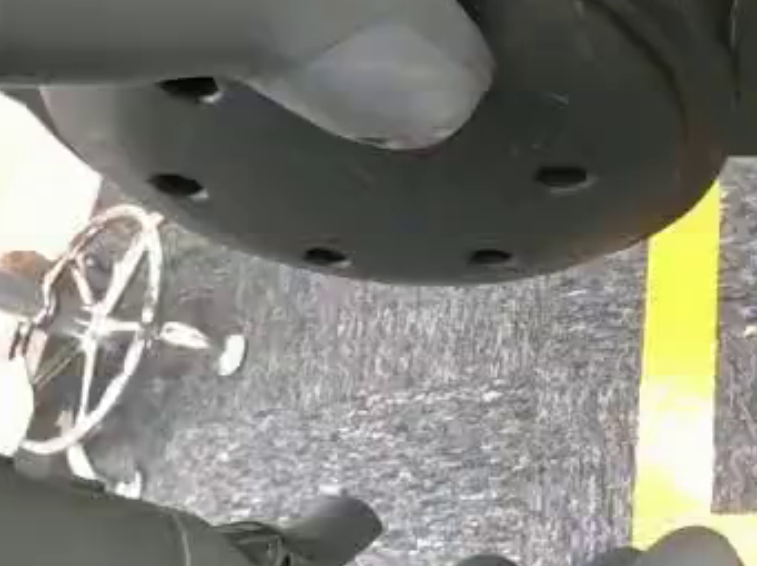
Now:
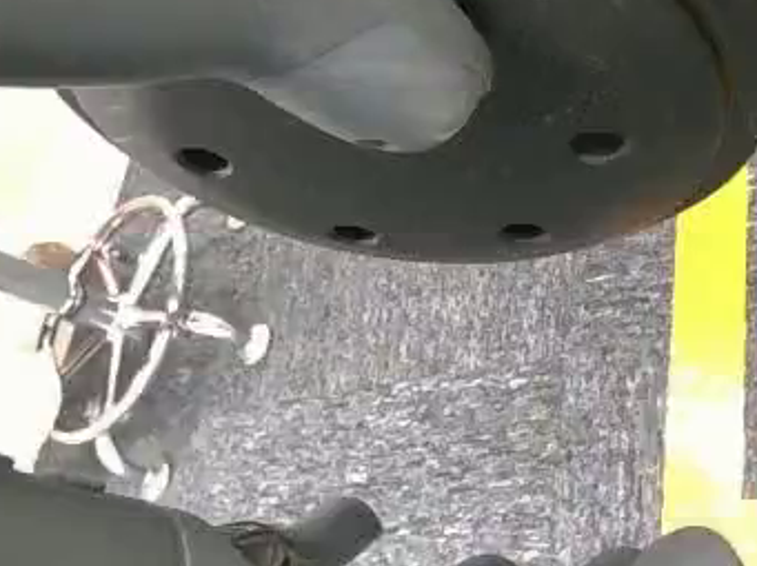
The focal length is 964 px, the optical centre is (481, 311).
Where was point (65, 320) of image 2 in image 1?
[38, 329]
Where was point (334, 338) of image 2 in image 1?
[309, 350]
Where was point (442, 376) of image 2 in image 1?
[417, 389]
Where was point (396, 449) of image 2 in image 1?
[369, 461]
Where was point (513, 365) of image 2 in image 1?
[487, 378]
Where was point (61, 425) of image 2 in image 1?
[32, 434]
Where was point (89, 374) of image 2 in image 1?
[62, 383]
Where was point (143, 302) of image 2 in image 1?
[117, 312]
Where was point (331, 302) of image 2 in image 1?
[306, 314]
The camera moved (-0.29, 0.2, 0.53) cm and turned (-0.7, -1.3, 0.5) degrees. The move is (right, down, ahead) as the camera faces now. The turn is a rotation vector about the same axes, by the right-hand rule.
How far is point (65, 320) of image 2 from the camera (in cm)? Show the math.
In image 1: (38, 329)
Lens distortion: small
With the camera's turn undone = (38, 329) rotated by (0.7, 1.3, -0.5) degrees = (64, 321)
Shift in x = 64 - 65 = -1 px, too small to triangulate
Depth by eye ≈ 128.1 cm
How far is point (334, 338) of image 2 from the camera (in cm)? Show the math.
In image 1: (309, 350)
Lens distortion: small
With the camera's turn undone = (309, 350) rotated by (0.7, 1.3, -0.5) degrees = (332, 339)
Shift in x = 332 - 334 = -2 px, too small to triangulate
Depth by eye ≈ 110.7 cm
